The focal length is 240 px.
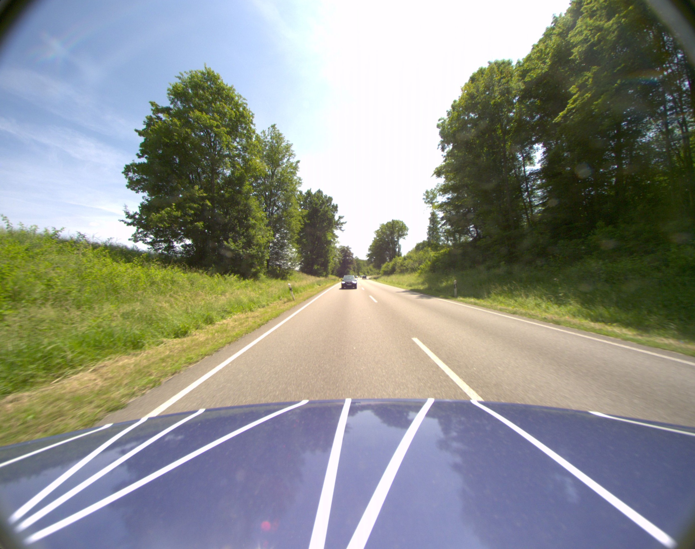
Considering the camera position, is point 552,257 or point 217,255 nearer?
point 552,257

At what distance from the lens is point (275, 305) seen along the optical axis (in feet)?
47.5

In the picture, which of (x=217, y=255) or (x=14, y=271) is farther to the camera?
(x=217, y=255)

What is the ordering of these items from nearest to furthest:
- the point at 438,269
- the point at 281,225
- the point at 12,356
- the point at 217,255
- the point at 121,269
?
the point at 12,356 < the point at 121,269 < the point at 217,255 < the point at 281,225 < the point at 438,269

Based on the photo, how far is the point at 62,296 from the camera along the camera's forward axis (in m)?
6.06

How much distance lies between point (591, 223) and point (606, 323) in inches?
883

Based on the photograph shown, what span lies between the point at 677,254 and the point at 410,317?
9.84 metres

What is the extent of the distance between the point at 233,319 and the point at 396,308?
713 cm

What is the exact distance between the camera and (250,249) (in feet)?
68.7

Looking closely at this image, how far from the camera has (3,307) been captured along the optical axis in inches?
210

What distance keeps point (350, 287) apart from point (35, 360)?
23585 millimetres

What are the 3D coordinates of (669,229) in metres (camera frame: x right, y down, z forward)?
(14.12, -2.12, 10.75)

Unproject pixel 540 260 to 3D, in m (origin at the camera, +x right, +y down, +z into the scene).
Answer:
(14.79, -1.26, 18.89)

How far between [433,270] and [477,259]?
8.55m

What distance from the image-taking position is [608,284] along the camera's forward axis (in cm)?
1107

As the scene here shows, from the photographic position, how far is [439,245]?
3707cm

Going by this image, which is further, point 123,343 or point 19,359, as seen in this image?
point 123,343

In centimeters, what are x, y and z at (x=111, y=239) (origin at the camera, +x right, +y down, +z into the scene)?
(-1415, -223, 1458)

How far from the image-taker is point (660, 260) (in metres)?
10.8

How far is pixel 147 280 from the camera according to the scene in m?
11.2

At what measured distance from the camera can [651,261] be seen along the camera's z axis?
10281 millimetres

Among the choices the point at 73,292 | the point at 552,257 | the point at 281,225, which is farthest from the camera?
the point at 281,225

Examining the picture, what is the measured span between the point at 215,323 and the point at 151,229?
12103 millimetres
